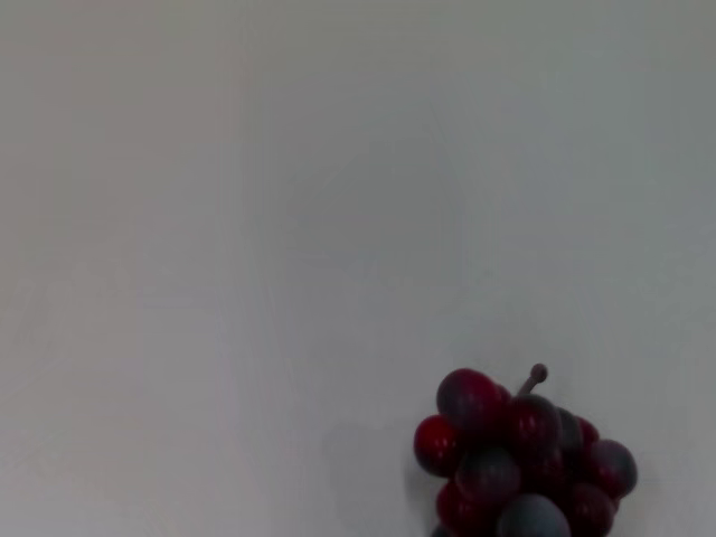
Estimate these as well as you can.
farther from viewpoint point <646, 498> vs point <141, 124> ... Point <141, 124>
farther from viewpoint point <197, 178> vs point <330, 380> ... Point <197, 178>
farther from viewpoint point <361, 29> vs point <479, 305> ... Point <361, 29>
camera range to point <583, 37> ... 359 millimetres
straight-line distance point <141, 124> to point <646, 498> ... 286 millimetres
